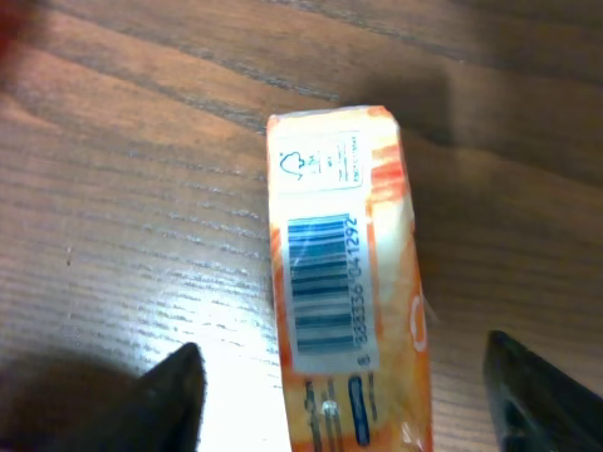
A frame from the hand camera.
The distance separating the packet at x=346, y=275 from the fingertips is 3.3 cm.
